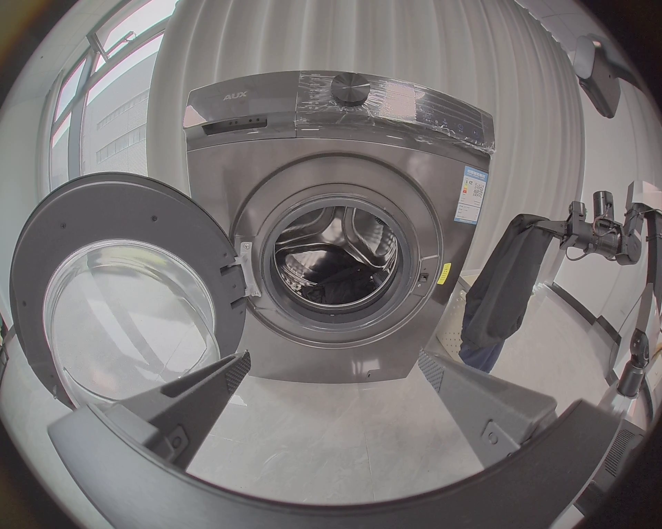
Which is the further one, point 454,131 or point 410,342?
point 410,342

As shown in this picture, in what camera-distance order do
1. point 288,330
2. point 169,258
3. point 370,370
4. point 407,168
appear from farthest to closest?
point 370,370, point 288,330, point 407,168, point 169,258

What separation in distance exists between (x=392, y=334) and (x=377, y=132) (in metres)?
0.46

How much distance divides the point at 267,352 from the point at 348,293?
1.054ft

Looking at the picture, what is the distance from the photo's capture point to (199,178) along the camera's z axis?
10.41 inches

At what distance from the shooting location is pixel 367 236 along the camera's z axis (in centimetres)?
63.7

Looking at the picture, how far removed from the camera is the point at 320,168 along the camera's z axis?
27.6 centimetres

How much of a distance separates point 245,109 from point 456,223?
0.43 metres

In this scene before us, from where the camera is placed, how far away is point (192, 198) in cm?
28.1

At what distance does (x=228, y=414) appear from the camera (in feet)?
1.40

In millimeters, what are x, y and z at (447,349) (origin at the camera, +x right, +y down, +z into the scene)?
(533, 391, 683)

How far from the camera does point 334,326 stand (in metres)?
0.43

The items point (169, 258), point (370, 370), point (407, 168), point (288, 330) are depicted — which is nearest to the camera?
point (169, 258)

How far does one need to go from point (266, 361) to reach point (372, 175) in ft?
1.91

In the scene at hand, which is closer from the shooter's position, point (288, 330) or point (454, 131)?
point (454, 131)

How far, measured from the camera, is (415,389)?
1.796 ft

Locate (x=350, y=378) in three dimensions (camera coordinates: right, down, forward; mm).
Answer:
(68, 393, 550)

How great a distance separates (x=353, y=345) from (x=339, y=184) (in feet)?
1.31

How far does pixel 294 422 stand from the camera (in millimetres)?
444

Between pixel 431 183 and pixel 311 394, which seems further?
pixel 311 394

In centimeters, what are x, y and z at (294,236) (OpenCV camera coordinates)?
(-13.1, -10.3, 63.3)

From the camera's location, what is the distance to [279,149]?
0.823ft

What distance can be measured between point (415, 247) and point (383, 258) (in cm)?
34.6
